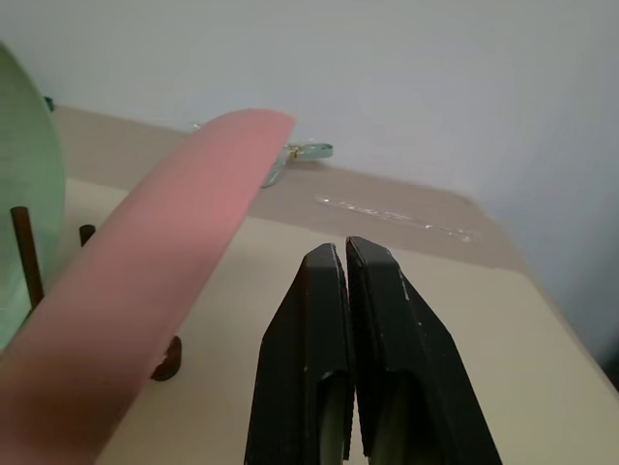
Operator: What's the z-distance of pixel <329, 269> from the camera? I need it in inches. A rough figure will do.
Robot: roughly 3 inches
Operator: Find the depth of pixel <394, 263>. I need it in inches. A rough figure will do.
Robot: roughly 3 inches
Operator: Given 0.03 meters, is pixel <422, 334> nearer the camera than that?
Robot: no
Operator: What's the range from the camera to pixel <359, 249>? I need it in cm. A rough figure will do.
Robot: roughly 8 centimeters
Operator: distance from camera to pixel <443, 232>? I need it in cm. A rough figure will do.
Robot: roughly 49 centimeters
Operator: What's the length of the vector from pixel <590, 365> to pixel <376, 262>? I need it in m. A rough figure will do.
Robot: roughly 0.38 meters
